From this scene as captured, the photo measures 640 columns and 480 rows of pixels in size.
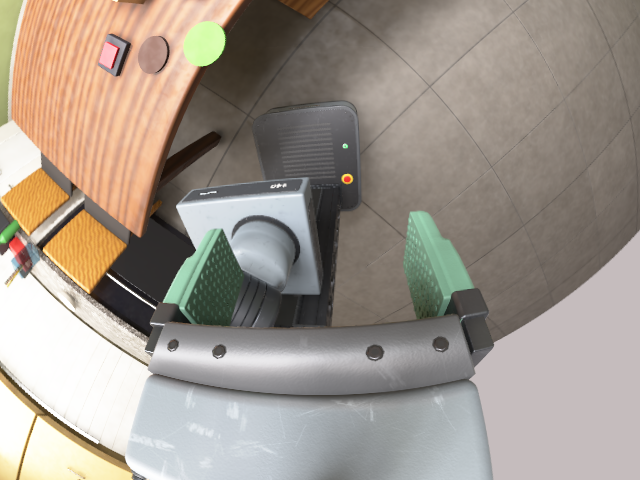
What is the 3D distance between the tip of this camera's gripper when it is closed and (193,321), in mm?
72

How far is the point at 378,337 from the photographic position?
61 mm

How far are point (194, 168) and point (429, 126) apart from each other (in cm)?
139.0

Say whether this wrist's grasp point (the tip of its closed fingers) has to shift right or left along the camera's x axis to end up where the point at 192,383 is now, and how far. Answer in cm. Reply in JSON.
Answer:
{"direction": "left", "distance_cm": 3.4}

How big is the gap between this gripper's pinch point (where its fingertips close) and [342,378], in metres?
0.08

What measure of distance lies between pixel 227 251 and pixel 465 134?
1.39 metres

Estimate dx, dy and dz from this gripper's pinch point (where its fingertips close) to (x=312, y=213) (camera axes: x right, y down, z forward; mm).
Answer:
(-14, -61, 396)

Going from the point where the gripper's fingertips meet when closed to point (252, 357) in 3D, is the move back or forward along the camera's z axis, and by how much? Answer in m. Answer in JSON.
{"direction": "back", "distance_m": 0.071}

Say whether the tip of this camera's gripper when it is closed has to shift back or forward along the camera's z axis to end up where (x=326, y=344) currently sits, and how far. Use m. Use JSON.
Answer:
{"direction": "back", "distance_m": 0.070}

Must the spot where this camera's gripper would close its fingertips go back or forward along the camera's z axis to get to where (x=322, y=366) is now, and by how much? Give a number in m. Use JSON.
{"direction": "back", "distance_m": 0.075}

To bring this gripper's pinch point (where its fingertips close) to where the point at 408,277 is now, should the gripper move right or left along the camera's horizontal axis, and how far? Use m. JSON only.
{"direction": "right", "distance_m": 0.048}

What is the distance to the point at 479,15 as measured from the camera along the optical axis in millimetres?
668

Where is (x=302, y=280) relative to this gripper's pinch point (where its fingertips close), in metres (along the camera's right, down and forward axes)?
(-0.041, 0.094, 0.463)

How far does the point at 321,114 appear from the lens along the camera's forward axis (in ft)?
3.00

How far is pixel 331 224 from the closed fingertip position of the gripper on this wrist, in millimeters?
743

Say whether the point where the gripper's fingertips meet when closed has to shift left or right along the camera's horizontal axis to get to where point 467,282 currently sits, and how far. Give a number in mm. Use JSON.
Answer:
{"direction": "right", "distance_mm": 54}

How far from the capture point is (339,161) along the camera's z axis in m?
1.04

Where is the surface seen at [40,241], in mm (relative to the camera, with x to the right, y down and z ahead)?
(-1764, 9, 844)

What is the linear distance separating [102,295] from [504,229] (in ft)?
8.64

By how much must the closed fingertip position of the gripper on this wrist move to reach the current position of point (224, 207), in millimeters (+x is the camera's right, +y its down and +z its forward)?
(-195, -71, 352)
